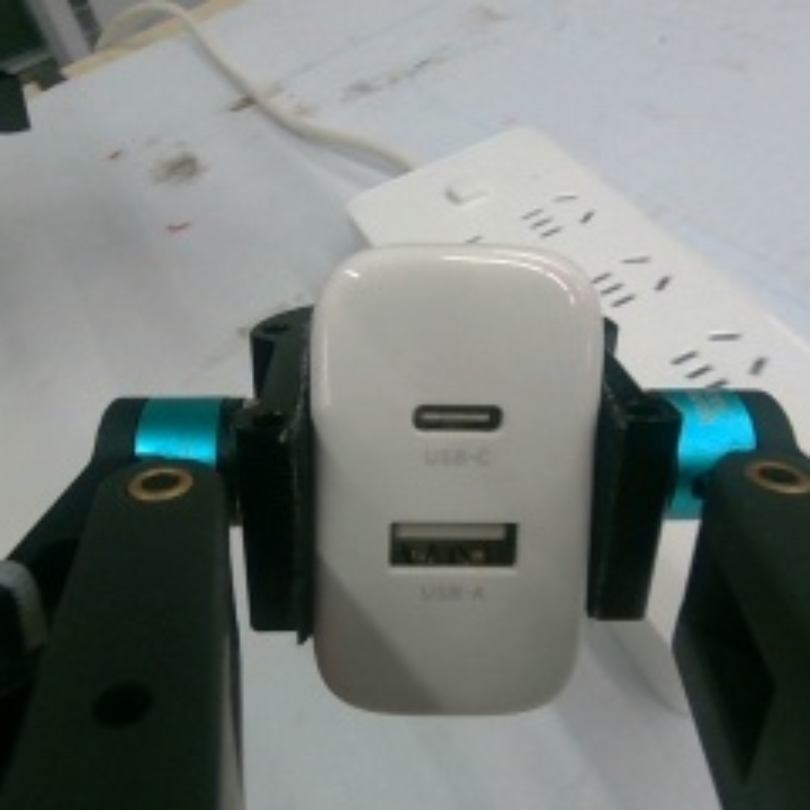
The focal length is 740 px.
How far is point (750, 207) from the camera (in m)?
0.286
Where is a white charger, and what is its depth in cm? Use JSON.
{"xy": [453, 356], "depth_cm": 9.1}
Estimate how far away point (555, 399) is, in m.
0.091
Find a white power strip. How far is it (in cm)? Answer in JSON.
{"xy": [507, 194], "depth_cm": 27.5}
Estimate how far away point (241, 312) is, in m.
0.309
